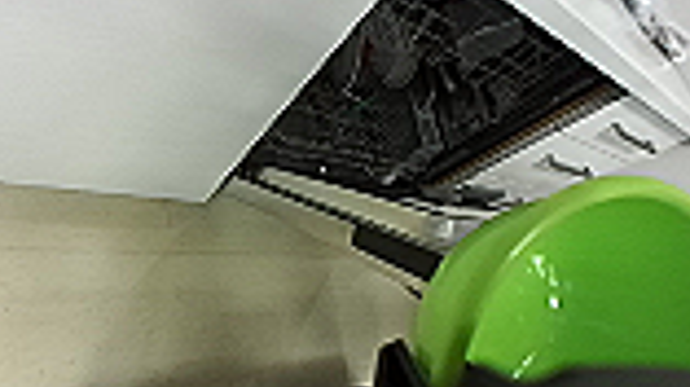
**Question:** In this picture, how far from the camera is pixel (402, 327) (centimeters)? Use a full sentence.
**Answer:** Seen from the camera, pixel (402, 327) lies at a depth of 130.8 centimeters.

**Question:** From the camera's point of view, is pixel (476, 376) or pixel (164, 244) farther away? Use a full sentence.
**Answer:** Comparing pixel (476, 376) and pixel (164, 244), the more distant object is pixel (164, 244).

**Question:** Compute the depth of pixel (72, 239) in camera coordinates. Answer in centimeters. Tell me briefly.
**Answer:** The photo places pixel (72, 239) at a depth of 86.3 centimeters.

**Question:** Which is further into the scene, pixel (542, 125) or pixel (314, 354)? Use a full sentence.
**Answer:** Of pixel (542, 125) and pixel (314, 354), the more distant from the viewpoint is pixel (314, 354).

